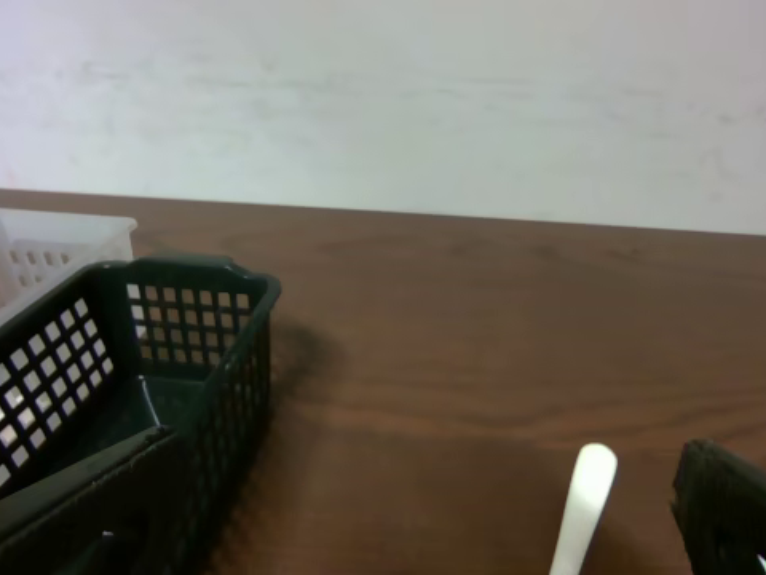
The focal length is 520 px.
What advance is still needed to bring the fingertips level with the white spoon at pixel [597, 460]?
approx. 16.9 centimetres

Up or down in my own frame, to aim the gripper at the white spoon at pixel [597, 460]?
down

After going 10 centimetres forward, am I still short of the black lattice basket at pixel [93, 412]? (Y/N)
Y

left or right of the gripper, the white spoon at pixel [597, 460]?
right

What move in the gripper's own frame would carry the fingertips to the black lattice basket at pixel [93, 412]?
20.8 centimetres left / 13.2 centimetres down / 18.2 centimetres forward

